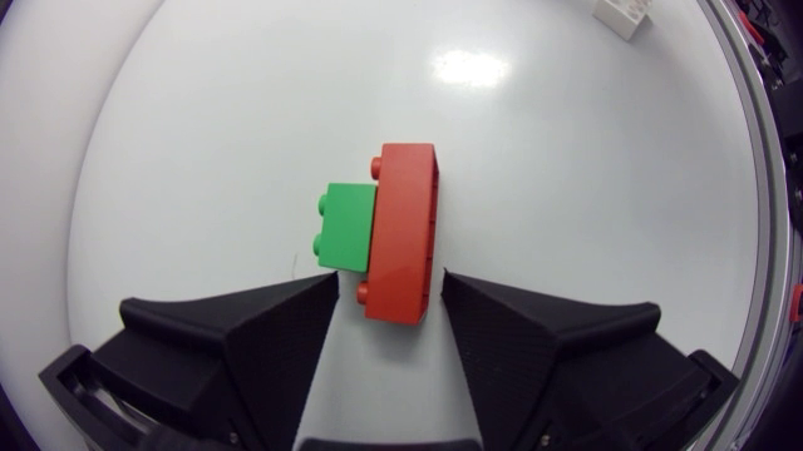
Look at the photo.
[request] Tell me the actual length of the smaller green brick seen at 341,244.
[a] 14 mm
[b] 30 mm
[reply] [b] 30 mm
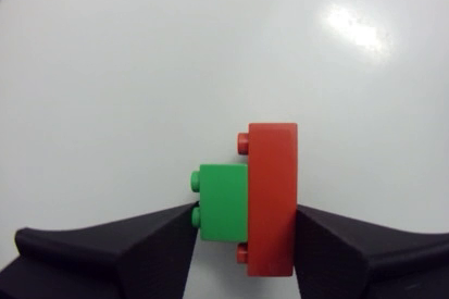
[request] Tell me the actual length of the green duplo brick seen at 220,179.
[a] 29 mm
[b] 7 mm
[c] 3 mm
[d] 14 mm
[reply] [a] 29 mm
